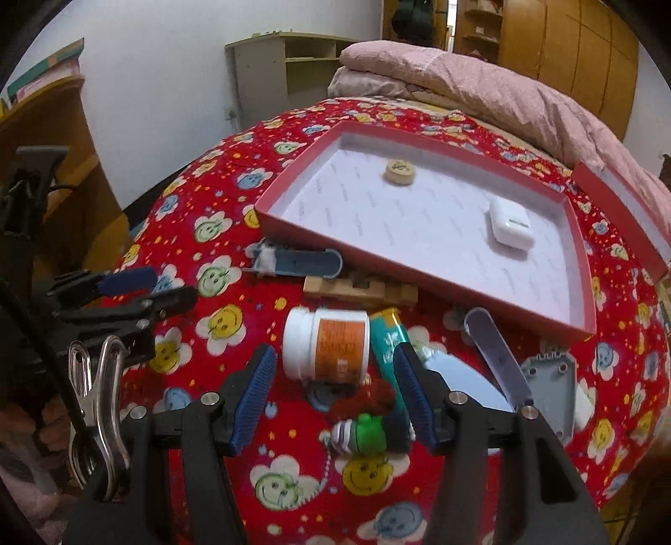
| camera depth of pixel (430, 175) | 24.6 cm |
| pixel (288, 65) camera distance | 101.8 cm |
| which nearer pixel (161, 378) or pixel (241, 176) | pixel (161, 378) |
| pixel (401, 102) distance from lens | 57.5 cm |
